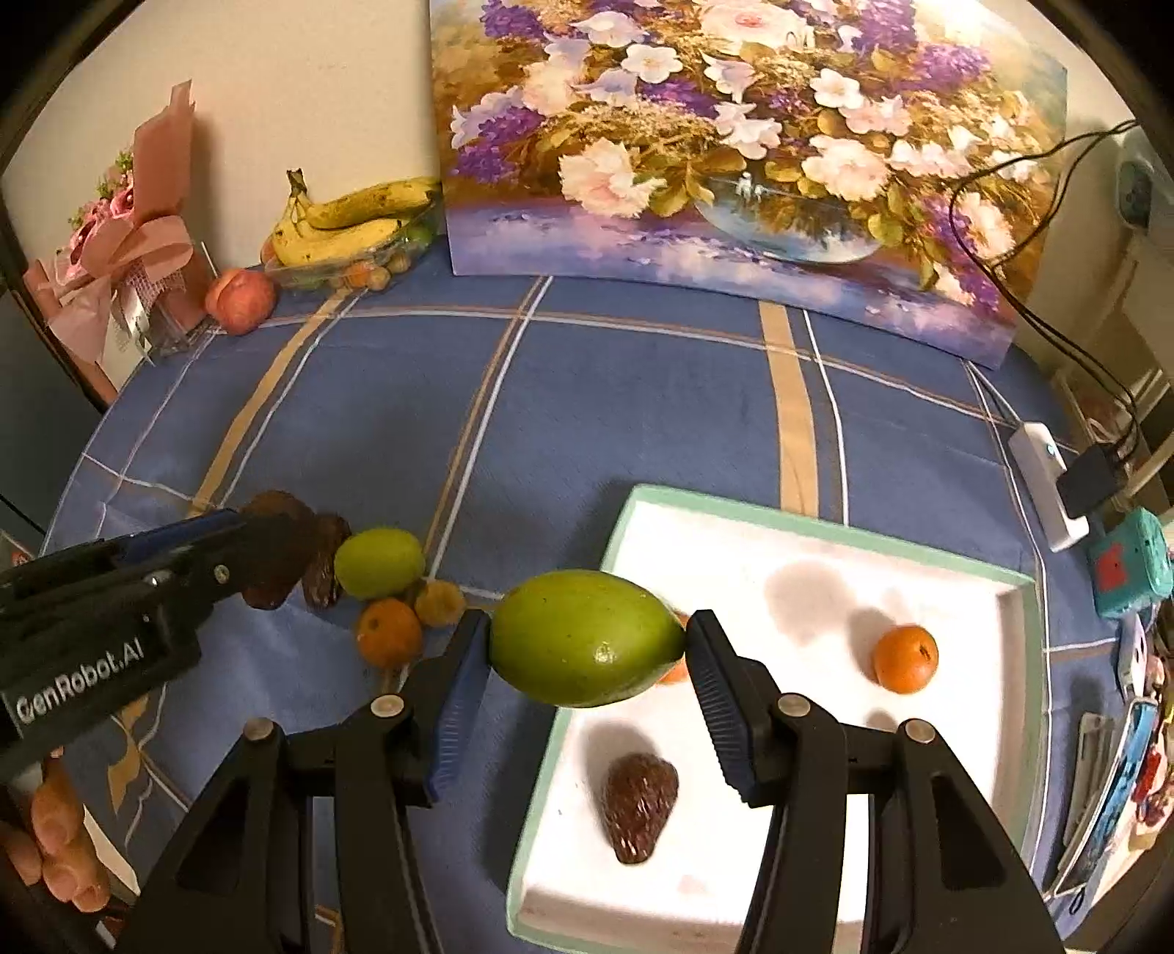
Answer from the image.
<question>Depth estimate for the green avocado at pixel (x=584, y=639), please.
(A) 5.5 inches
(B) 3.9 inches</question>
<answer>(B) 3.9 inches</answer>
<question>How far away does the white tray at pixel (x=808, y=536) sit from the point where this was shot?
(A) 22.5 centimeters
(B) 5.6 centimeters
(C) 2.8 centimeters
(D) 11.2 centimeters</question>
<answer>(A) 22.5 centimeters</answer>
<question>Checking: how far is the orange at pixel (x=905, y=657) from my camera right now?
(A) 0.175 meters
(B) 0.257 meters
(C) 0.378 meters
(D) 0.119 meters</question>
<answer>(A) 0.175 meters</answer>
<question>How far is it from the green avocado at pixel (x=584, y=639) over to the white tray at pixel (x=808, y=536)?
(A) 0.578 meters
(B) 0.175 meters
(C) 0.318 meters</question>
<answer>(B) 0.175 meters</answer>
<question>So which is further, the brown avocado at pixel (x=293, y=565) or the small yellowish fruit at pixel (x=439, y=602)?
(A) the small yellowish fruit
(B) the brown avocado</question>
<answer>(A) the small yellowish fruit</answer>
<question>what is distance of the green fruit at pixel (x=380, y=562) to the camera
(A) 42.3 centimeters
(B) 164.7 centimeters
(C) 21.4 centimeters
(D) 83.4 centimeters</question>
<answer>(C) 21.4 centimeters</answer>
